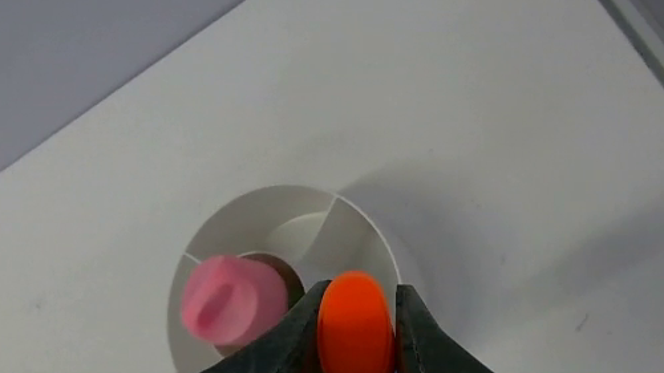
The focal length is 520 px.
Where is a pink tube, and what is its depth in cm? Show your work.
Location: (231, 300)
Edges: (181, 301), (288, 301)
Size in the image = 288 - 181 = 107 px
True size ≈ 4.9 cm
Distance from the camera = focal length × true size / size in the image = 520 × 4.9 / 107 = 23.8 cm
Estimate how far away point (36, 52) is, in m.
0.409
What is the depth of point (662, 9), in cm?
37.7
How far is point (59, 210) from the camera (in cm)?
47.1
